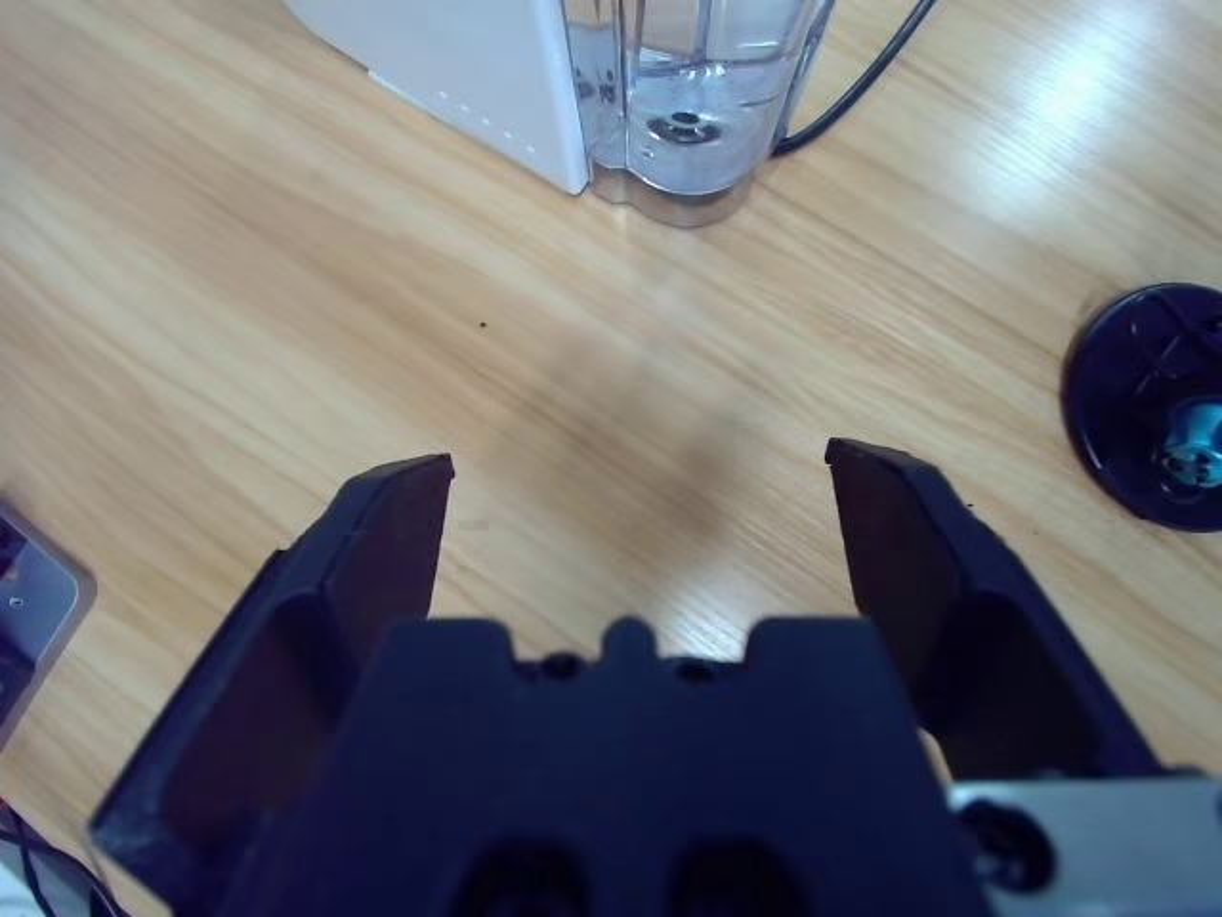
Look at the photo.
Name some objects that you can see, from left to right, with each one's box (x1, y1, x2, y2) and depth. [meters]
- black cable: [0, 810, 128, 917], 0.241 m
- black cable: [773, 0, 936, 157], 0.263 m
- black round base: [1062, 283, 1222, 531], 0.242 m

